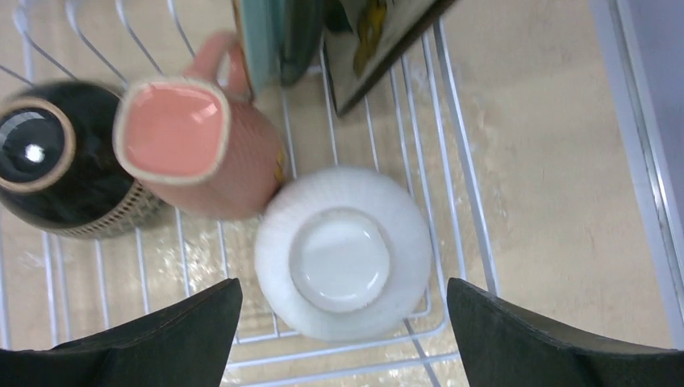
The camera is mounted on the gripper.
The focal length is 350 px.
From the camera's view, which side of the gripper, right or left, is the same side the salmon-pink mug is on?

left

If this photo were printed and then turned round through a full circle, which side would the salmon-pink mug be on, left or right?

left

